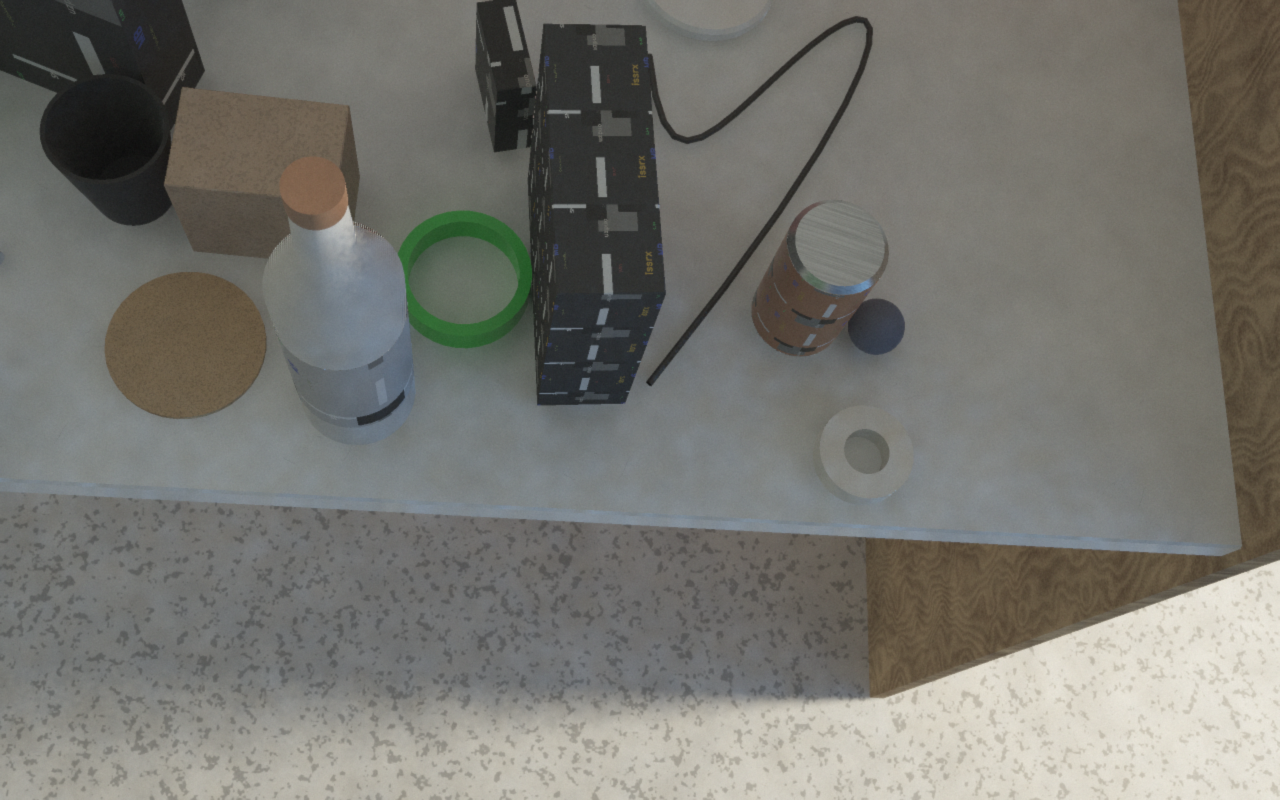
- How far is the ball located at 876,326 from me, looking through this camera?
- 93.3cm
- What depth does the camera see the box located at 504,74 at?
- 90.4cm
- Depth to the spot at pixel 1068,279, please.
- 100.7cm
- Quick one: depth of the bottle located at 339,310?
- 70.5cm
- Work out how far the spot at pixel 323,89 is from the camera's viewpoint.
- 97.9cm
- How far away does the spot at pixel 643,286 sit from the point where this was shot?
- 74.6cm
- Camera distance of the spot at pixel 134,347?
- 89.7cm
